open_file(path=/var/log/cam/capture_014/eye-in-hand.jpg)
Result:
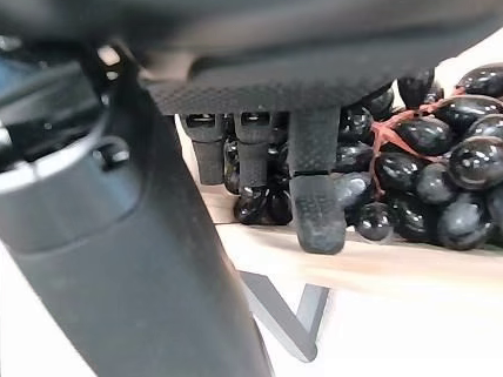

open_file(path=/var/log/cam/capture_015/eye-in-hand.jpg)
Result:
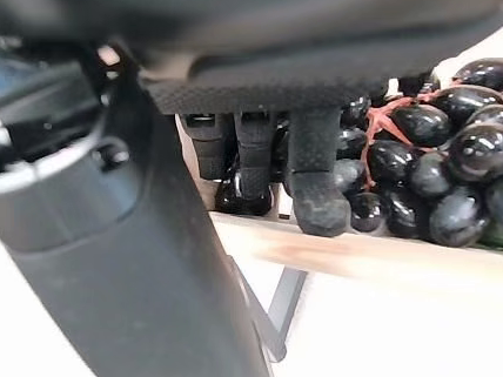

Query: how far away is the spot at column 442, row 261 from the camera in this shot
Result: 11.5 cm
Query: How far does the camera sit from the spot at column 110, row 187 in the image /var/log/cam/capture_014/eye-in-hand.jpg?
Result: 5.2 cm
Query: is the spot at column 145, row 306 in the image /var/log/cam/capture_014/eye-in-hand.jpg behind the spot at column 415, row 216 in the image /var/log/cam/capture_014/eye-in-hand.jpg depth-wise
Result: no
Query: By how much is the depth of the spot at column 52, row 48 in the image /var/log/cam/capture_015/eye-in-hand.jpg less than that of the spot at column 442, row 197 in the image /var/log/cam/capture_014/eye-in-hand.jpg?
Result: 10.6 cm
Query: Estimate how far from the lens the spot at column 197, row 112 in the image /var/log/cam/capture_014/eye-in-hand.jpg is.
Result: 8.9 cm
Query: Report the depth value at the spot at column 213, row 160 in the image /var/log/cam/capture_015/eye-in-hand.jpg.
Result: 14.6 cm
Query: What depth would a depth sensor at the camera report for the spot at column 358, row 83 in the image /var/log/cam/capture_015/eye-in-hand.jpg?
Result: 6.5 cm
